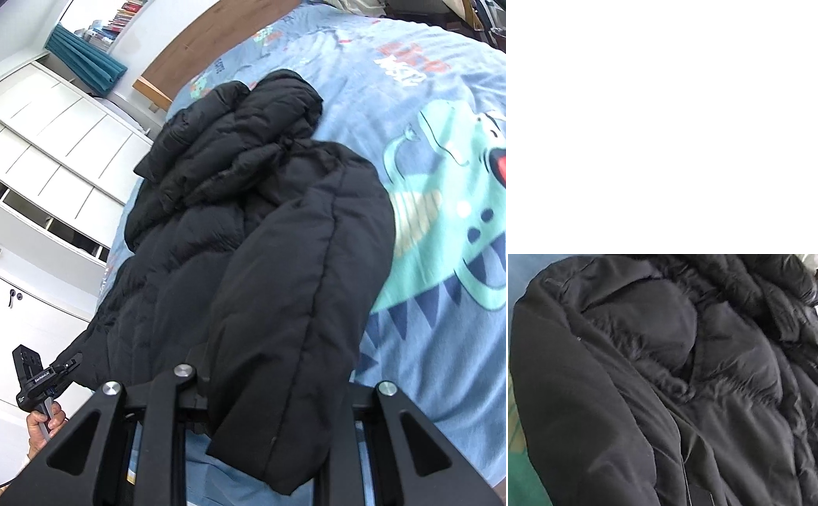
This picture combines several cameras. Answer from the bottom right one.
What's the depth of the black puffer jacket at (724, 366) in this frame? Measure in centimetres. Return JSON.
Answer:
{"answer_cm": 26.0}
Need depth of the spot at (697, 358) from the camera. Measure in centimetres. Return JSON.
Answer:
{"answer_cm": 25.5}
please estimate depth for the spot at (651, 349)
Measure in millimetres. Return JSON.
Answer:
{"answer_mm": 228}
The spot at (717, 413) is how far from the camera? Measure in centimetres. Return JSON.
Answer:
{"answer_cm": 22.7}
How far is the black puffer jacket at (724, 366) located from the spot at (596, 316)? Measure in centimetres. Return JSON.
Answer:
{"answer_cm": 11.8}
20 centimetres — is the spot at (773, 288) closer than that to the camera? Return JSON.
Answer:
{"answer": false}
